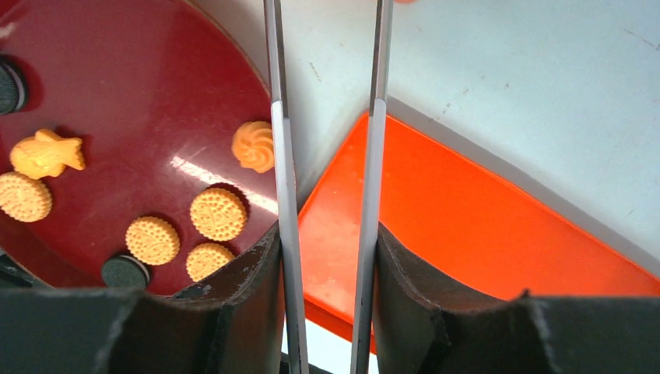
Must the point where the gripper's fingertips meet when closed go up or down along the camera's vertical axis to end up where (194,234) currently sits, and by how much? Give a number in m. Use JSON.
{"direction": "down", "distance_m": 0.027}

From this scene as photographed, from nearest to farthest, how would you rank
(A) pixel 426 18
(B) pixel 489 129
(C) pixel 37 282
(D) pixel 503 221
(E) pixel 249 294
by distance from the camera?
1. (E) pixel 249 294
2. (A) pixel 426 18
3. (B) pixel 489 129
4. (D) pixel 503 221
5. (C) pixel 37 282

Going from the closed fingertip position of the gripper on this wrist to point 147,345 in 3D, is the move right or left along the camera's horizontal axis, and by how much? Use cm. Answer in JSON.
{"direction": "left", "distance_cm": 1.8}

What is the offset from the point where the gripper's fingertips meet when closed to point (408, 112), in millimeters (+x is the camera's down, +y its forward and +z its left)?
(-74, 106, -59)

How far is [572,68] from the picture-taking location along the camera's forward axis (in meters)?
0.234

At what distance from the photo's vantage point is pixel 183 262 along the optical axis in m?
0.322

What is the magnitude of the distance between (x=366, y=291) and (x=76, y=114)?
11.54 inches

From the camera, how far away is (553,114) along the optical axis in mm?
246

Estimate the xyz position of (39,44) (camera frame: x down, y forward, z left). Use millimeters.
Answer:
(-111, 259, 228)

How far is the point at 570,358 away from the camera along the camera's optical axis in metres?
0.031

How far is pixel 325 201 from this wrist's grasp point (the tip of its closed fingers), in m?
0.139

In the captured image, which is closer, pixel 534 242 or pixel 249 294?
pixel 249 294

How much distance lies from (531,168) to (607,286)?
13.7cm

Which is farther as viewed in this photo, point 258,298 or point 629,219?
point 629,219

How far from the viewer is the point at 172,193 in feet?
0.969

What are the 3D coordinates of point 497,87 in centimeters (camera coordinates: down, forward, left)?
(-7.2, 24.3, -12.0)

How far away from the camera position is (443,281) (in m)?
0.081

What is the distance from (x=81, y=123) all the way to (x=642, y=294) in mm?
507

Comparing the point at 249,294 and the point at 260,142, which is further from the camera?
the point at 260,142

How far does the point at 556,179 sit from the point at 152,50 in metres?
0.328

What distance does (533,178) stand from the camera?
265mm

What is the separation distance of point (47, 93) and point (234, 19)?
0.172 meters

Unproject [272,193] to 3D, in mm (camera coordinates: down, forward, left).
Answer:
(6, 287, 51)

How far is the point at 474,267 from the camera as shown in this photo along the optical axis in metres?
0.299

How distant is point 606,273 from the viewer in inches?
11.38

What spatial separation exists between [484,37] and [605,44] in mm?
81

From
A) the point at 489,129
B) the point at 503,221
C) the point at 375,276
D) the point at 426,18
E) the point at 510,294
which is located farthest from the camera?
the point at 510,294
